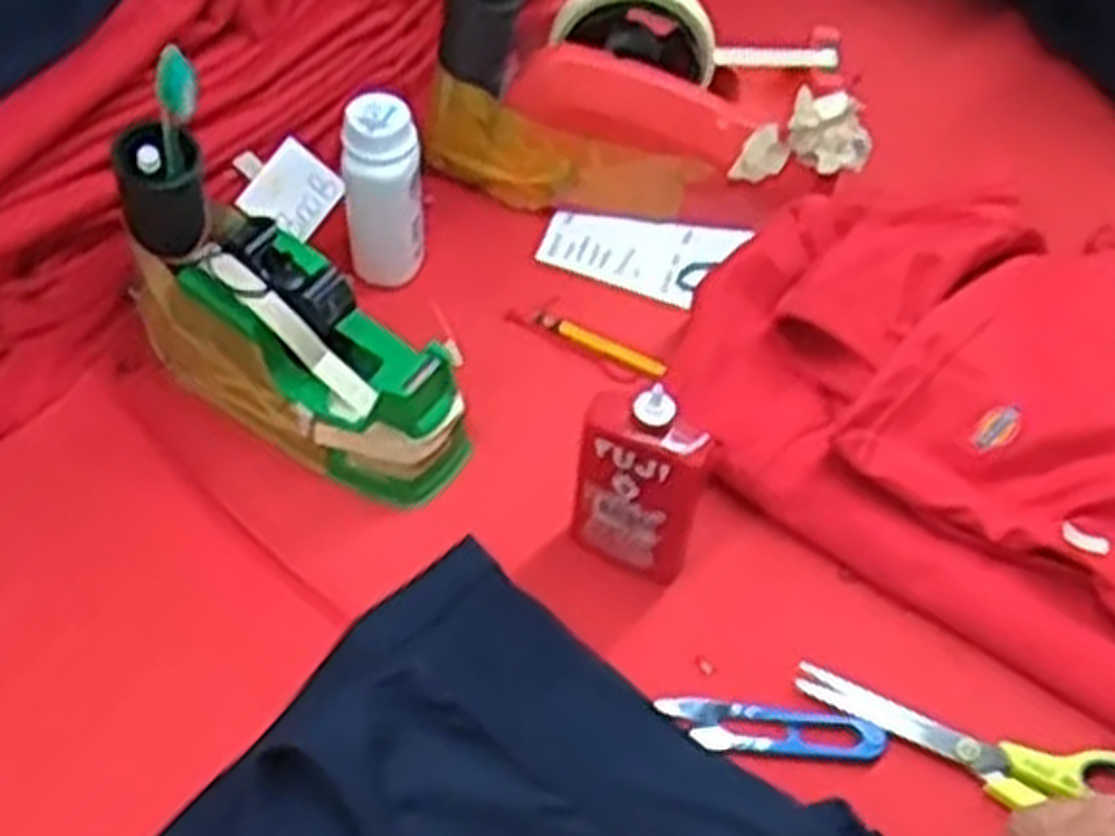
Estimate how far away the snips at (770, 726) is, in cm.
63.1
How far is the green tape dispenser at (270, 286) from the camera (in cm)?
65.2
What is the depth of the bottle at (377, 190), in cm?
72.1
